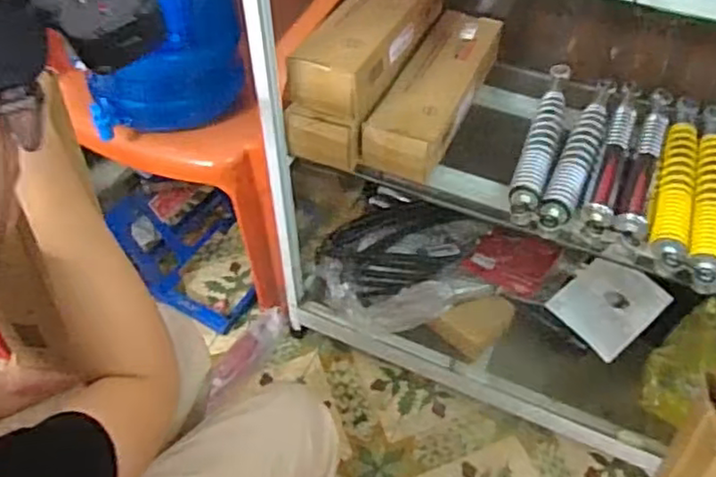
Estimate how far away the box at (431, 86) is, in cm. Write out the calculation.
Opposite edges: (473, 16), (384, 173)
Actual size ≈ 28.8 cm
Apparent size = √((473 - 384)² + (173 - 16)²) = 180 px
Focal length ≈ 640 px
Distance = focal length · actual size / apparent size = 640 · 28.8 / 180 = 102.4 cm
